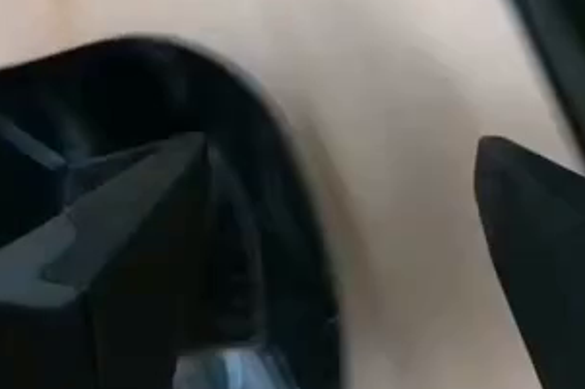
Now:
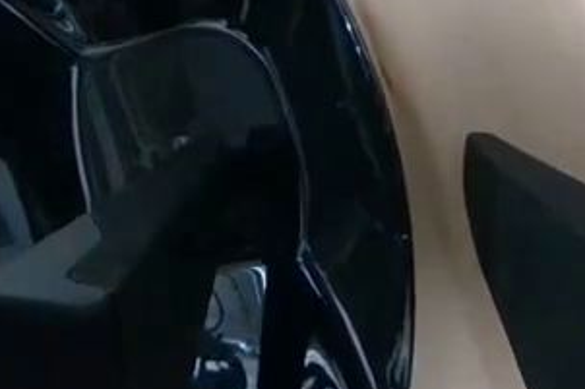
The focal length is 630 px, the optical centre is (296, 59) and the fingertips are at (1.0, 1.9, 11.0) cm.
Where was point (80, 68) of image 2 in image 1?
[68, 179]
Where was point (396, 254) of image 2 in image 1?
[316, 338]
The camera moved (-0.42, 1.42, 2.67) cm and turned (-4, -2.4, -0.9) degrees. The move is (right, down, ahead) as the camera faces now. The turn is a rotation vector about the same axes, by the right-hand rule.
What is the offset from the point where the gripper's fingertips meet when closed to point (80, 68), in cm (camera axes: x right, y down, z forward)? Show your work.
Same point in image 1: (68, 179)
Lens distortion: small
Without the rotation = (68, 179) rotated by (4, 2.4, 0.9) degrees = (98, 129)
Parallax in y = 129 - 68 = 61 px
Pixels from centre = 129 - 59 = 70 px
Depth = (focal length · move down - pixels from centre · move ahead) / parallax = (630 · 1.42 - 70 · 2.67) / 61 = (894.6 - 186.9) / 61 = 707.7 / 61 = 11.6 cm
Right of the camera = (x - centre x) · depth / focal length = (80 - 296) · 11.6 / 630 = -4.0 cm
Down from the camera = (y - centre y) · depth / focal length = (68 - 59) · 11.6 / 630 = 0.2 cm
From the fingertips = (right, down, depth) - fingertips = (-4.0, 0.2, 11.6) - (1.0, 1.9, 11.0) = (-5.0, -1.7, 0.6) cm
Would closing now pinch that exact spot? no
